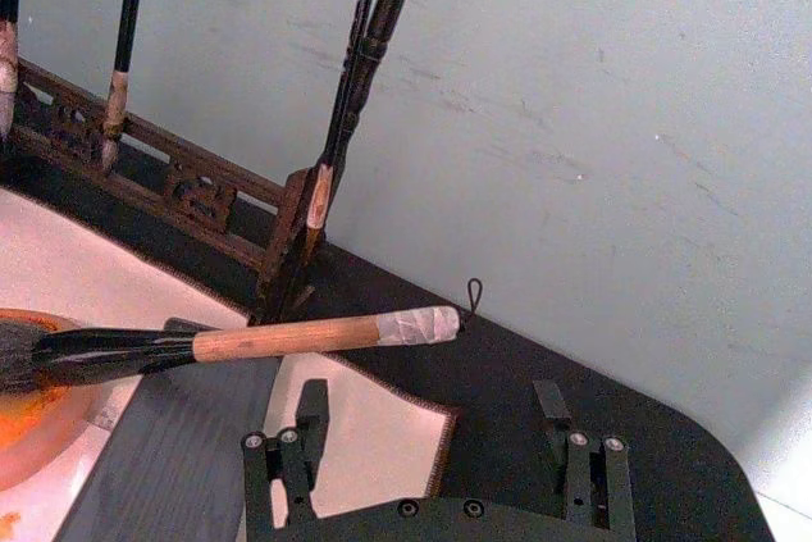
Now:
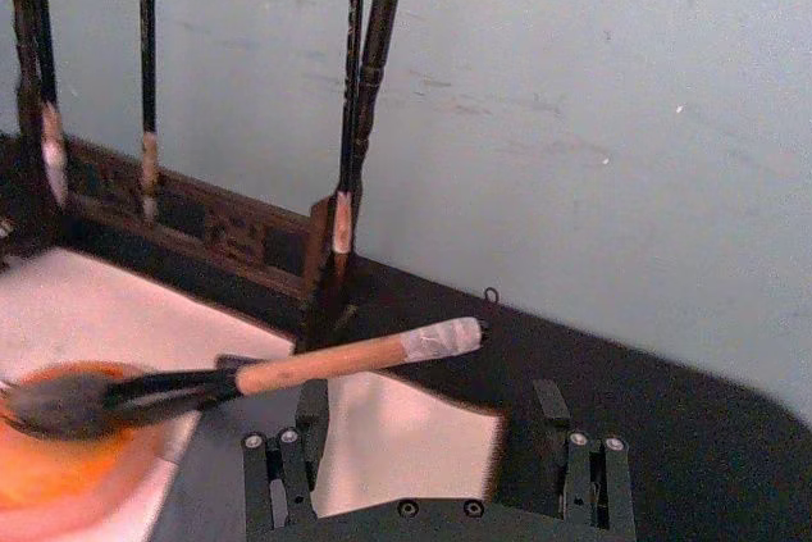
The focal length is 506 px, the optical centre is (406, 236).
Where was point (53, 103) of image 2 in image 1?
[12, 23]
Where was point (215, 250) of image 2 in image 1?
[174, 208]
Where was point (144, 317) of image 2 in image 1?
[84, 269]
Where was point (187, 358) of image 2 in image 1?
[129, 317]
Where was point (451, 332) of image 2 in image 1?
[429, 319]
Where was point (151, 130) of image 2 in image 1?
[123, 70]
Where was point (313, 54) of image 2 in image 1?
[303, 22]
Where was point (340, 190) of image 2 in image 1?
[323, 162]
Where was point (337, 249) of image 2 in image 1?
[310, 223]
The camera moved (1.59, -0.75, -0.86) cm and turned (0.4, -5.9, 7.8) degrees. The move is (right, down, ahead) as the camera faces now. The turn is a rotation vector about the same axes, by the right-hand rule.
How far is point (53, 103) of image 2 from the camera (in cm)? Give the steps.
Same point in image 1: (12, 23)
Lens distortion: small
Corrected for the turn = (12, 23) rotated by (-0.4, 5.9, -7.8) degrees = (68, 90)
Parallax in x = 68 - 53 = 15 px
Pixels from centre = 68 - 406 = -338 px
Depth = (focal length * move right - pixels from centre * move ahead) / parallax = (506 * 1.59 - (-338) * (-0.86)) / 15 = (804.54 - 290.68) / 15 = 513.86 / 15 = 34.3 cm
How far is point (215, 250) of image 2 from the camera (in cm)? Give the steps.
Same point in image 1: (174, 208)
Lens distortion: small
Corrected for the turn = (174, 208) rotated by (-0.4, 5.9, -7.8) degrees = (233, 240)
Parallax in x = 233 - 215 = 18 px
Pixels from centre = 233 - 406 = -173 px
Depth = (focal length * move right - pixels from centre * move ahead) / parallax = (506 * 1.59 - (-173) * (-0.86)) / 18 = (804.54 - 148.78) / 18 = 655.76 / 18 = 36.4 cm
